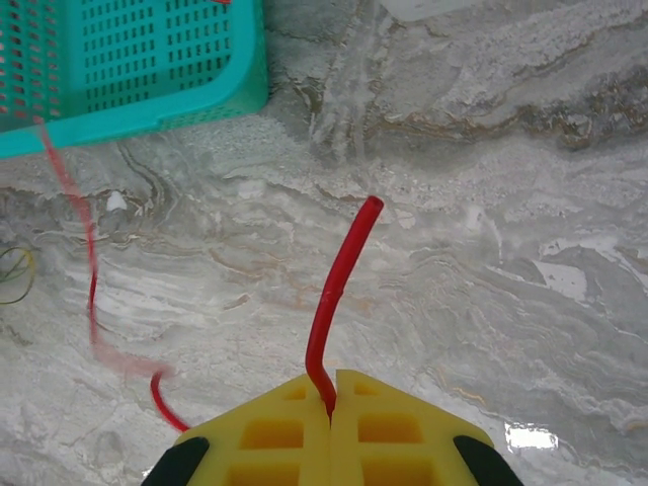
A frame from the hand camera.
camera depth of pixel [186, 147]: 34 cm.
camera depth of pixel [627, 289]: 25 cm.
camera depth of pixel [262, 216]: 32 cm.
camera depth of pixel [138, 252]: 35 cm.
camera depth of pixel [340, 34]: 30 cm.
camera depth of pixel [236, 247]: 32 cm.
